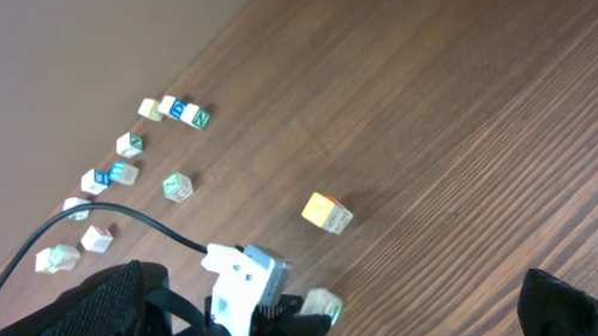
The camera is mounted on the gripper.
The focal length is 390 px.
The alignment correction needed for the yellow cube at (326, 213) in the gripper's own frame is 7 mm to the left and 170 mm down.
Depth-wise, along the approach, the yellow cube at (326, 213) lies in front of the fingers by 280 mm.
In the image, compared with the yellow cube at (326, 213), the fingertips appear lower.
